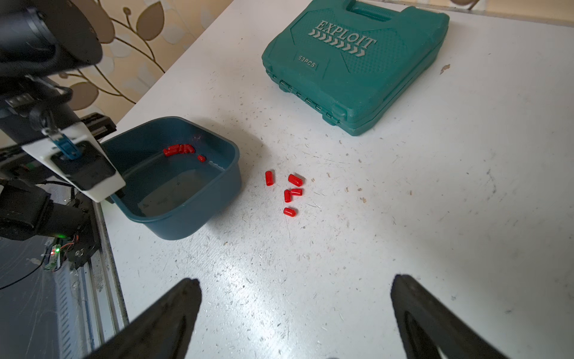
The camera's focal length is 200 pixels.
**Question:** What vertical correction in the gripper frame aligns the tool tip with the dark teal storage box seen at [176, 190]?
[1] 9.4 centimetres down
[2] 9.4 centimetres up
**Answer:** 1

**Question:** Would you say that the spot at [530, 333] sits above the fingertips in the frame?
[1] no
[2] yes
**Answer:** 1

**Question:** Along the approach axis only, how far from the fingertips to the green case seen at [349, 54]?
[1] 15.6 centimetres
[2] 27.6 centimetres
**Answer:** 2

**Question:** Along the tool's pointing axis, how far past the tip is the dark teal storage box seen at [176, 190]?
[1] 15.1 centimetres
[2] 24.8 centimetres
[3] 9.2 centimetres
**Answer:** 2

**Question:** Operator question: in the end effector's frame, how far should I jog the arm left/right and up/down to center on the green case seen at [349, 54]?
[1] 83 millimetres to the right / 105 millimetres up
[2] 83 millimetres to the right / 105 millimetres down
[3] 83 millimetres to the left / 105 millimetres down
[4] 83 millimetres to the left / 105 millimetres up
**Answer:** 1

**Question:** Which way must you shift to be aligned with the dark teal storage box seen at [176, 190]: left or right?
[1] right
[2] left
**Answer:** 2

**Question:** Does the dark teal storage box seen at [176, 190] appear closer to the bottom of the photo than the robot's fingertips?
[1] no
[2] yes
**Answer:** 1

